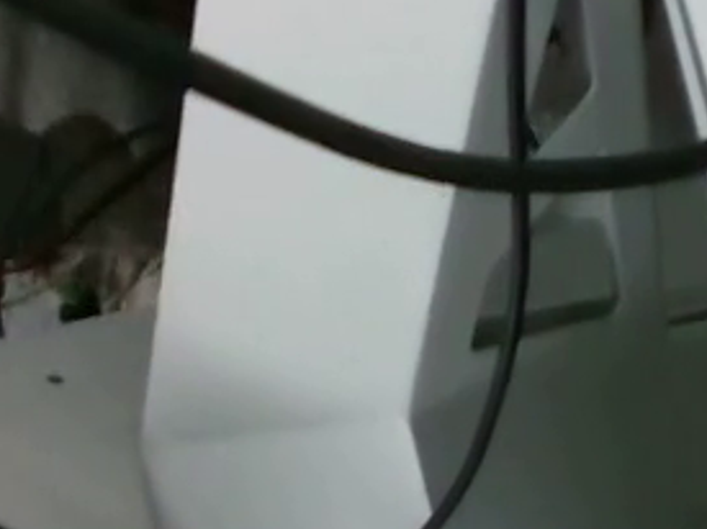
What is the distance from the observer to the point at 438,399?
0.464 metres

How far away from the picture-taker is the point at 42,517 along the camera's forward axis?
0.535 meters

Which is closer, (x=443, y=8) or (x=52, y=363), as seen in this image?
(x=443, y=8)

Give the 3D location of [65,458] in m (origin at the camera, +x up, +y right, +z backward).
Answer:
(-0.067, -0.098, -0.545)

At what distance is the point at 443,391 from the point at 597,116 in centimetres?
9.9

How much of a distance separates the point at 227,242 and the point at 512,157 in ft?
0.337

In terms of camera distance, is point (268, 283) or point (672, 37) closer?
point (672, 37)

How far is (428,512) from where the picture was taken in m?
0.464

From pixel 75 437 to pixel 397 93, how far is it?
0.212m

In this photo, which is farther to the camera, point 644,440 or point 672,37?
point 644,440

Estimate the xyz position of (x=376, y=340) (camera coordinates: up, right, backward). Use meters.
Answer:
(-0.022, 0.006, -0.451)

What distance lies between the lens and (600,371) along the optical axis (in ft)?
1.631

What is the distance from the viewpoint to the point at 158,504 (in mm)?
522

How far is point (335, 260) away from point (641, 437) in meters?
0.130

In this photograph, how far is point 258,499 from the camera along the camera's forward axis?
19.39 inches

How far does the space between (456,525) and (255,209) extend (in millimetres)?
112

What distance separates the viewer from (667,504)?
19.99 inches

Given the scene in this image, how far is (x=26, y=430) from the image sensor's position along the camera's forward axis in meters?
0.554

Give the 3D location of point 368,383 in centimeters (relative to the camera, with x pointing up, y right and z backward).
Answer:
(-3.5, 0.4, -46.0)

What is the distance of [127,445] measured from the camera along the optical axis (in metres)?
0.543

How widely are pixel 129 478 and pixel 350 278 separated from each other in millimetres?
139
